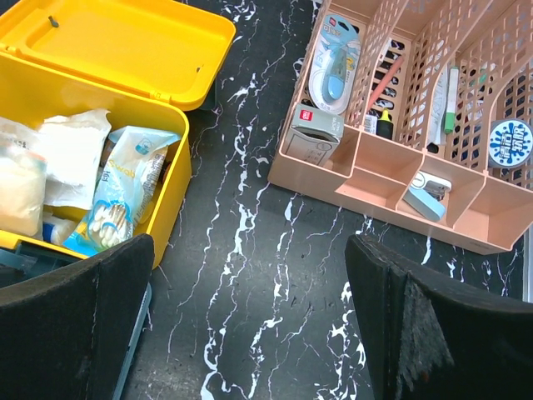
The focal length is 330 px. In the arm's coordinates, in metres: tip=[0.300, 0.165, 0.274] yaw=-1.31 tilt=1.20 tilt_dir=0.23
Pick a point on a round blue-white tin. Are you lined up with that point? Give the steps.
Round blue-white tin: at (510, 142)
Spot straight below the gripper: (233, 284)
Offset right in the image: about 0.350 m
Offset up in the image: about 0.174 m
Image right, in the arm's axes = (cos(yaw), sin(yaw)) = (cos(-1.31), sin(-1.31)) = (0.258, -0.966)
Image up, in the arm's axes = (-sin(yaw), cos(yaw)) = (0.966, 0.258)
Move = offset right * image right + offset up * image up = 0.350 * (0.258, -0.966) + 0.174 * (0.966, 0.258) = (0.258, -0.293) m
Goal = tip + move = (0.300, 0.165) + (0.258, -0.293) = (0.558, -0.128) m
Distance to move = sqrt(0.258^2 + (-0.293)^2) = 0.390 m
Lined up (within 0.02 m)? 0.390 >= 0.02, so no
